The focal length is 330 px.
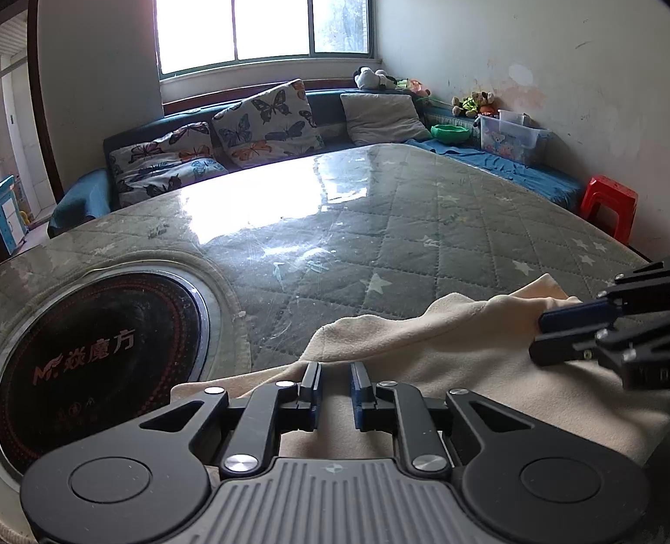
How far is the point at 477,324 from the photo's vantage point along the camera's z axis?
0.18 metres

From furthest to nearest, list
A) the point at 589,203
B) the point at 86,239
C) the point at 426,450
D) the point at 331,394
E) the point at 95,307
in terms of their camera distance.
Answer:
the point at 589,203 > the point at 86,239 > the point at 95,307 > the point at 331,394 > the point at 426,450

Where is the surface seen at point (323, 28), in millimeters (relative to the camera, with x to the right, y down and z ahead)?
(-103, -2277, 2364)

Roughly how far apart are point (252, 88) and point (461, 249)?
2374mm

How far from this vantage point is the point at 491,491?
0.146 feet

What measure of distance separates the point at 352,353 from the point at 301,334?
0.169ft

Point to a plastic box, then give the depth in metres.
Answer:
[514, 134], 1.596 metres

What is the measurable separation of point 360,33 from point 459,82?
1.24 metres

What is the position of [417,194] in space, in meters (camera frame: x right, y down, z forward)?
(0.107, -0.102, 0.404)

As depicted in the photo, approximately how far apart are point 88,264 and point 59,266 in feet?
0.21

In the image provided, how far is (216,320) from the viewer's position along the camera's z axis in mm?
222

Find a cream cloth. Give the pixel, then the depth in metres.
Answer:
[442, 347], 0.172 metres

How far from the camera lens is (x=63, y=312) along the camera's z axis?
236 mm

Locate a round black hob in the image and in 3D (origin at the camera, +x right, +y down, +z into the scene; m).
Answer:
(85, 355), at (-0.199, 0.063, 0.193)

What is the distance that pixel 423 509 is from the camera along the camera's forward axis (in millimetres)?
44

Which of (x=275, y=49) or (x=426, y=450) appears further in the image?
(x=275, y=49)

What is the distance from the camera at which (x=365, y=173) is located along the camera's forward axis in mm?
478

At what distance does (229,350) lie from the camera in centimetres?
19.5

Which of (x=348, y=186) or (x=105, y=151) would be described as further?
(x=105, y=151)

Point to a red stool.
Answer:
(610, 204)

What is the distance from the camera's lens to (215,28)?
195.9 centimetres
